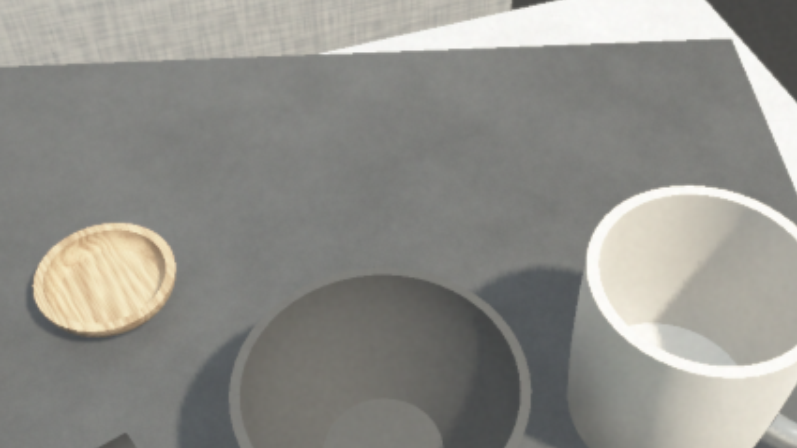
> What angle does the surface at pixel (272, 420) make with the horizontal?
60°
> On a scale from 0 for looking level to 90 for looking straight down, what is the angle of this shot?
49°
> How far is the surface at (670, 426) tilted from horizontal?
88°
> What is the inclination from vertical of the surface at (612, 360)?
1°
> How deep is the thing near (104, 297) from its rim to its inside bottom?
1 cm
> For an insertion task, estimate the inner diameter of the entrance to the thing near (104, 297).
5 cm
